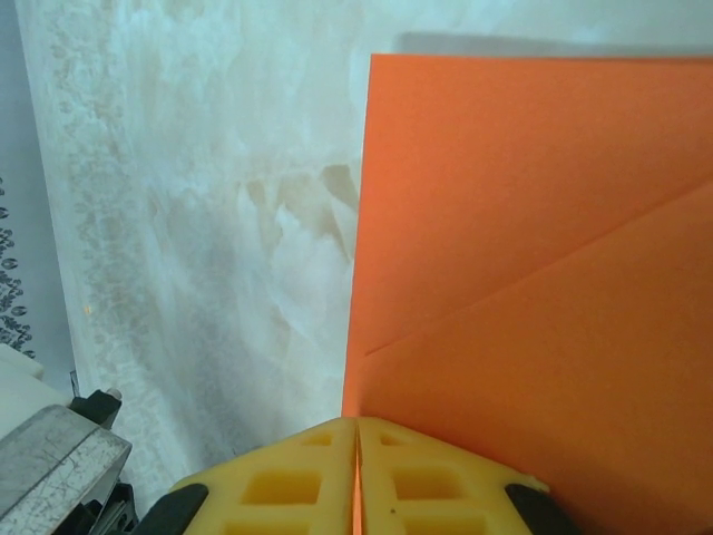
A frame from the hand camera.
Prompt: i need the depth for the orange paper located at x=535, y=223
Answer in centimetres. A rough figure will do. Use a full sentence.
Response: The camera is separated from the orange paper located at x=535, y=223 by 6 centimetres.

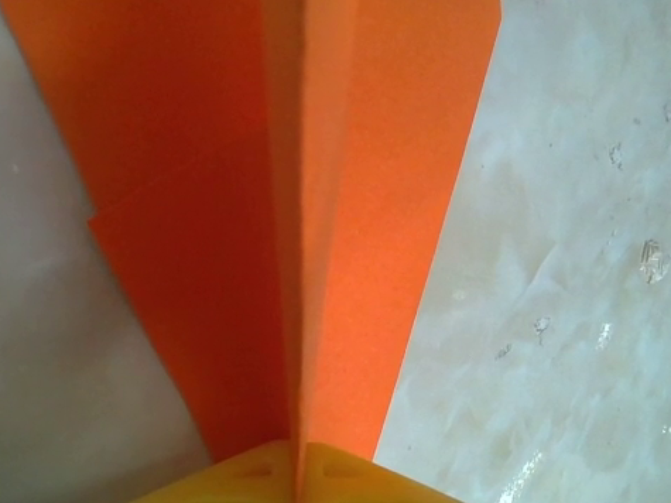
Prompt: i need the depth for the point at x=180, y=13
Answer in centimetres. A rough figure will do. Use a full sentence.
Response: The camera is separated from the point at x=180, y=13 by 8 centimetres.

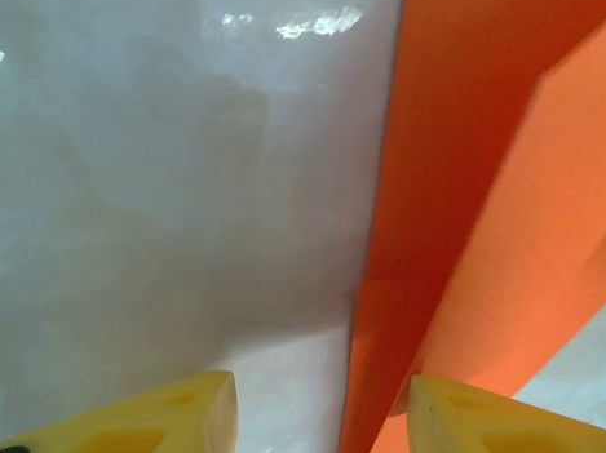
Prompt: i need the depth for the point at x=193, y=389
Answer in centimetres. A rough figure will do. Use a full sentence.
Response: The camera is separated from the point at x=193, y=389 by 8 centimetres.

